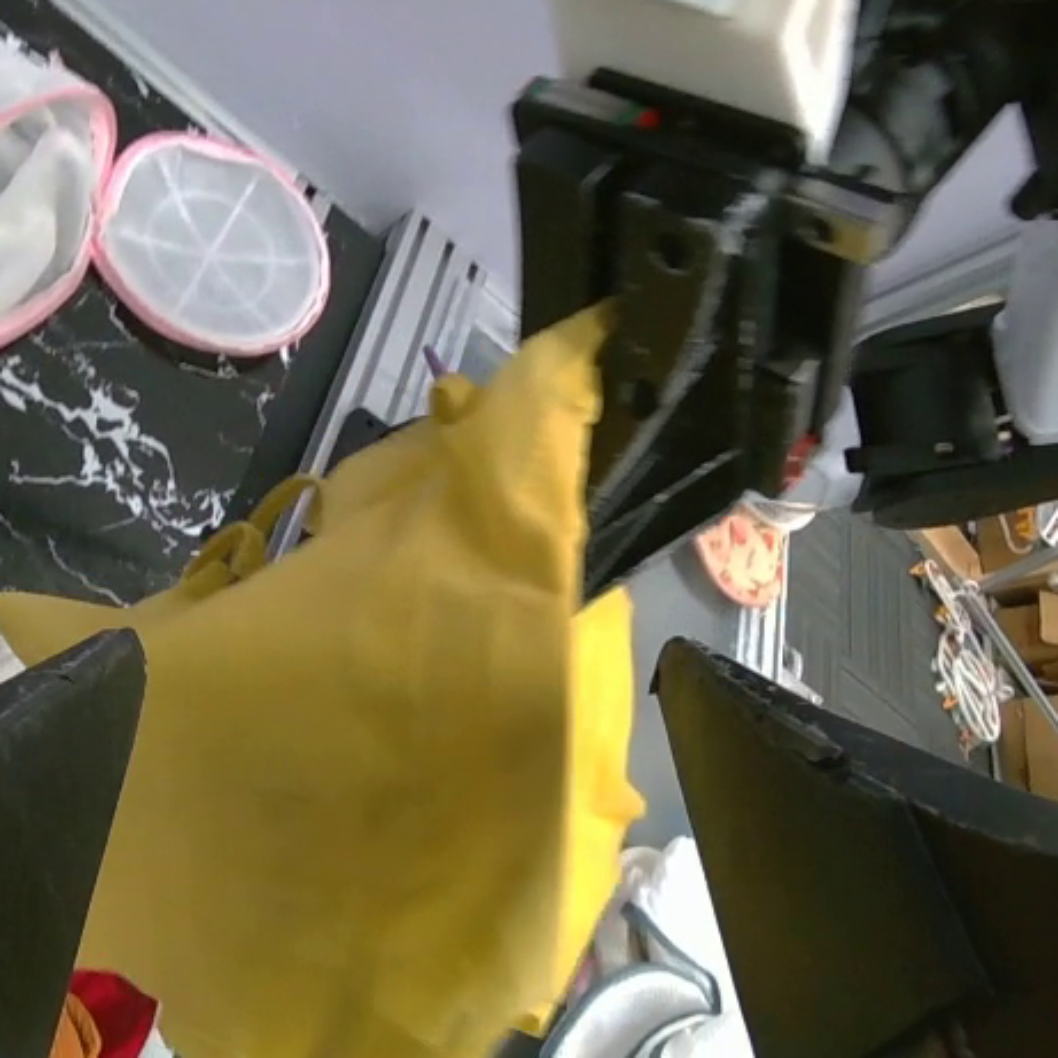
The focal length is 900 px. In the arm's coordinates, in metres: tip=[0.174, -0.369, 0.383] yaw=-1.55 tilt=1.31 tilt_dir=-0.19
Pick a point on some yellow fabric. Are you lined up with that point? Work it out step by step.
Yellow fabric: at (377, 804)
Where the gripper would land if lowered vertically: (385, 645)
Gap right in the picture ~ 0.008 m
Gap up in the picture ~ -0.025 m
Picture right, in the arm's axes = (cos(yaw), sin(yaw)) = (cos(-1.55), sin(-1.55)) = (0.021, -1.000)
Picture up, in the arm's axes = (-sin(yaw), cos(yaw)) = (1.000, 0.021)
Move = gap right * picture right + gap up * picture up = 0.008 * (0.021, -1.000) + (-0.025) * (1.000, 0.021) = (-0.025, -0.009) m
Target = tip + move = (0.174, -0.369) + (-0.025, -0.009) = (0.149, -0.378) m
Length of the move = sqrt((-0.025)**2 + (-0.009)**2) = 0.027 m
Lined up (within 0.02 m)? 0.027 >= 0.02, so no
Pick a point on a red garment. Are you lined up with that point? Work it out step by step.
Red garment: at (122, 1010)
Where the gripper would land if lowered vertically: (385, 645)
Gap right in the picture ~ 0.063 m, after correcting for the viewing angle (in raw pixels, the point is left of the landing spot)
Gap up in the picture ~ -0.087 m
Picture right, in the arm's axes = (cos(yaw), sin(yaw)) = (cos(-1.55), sin(-1.55)) = (0.021, -1.000)
Picture up, in the arm's axes = (-sin(yaw), cos(yaw)) = (1.000, 0.021)
Move = gap right * picture right + gap up * picture up = 0.063 * (0.021, -1.000) + (-0.087) * (1.000, 0.021) = (-0.086, -0.065) m
Target = tip + move = (0.174, -0.369) + (-0.086, -0.065) = (0.088, -0.434) m
Length of the move = sqrt((-0.086)**2 + (-0.065)**2) = 0.108 m
Lined up (within 0.02 m)? 0.108 >= 0.02, so no
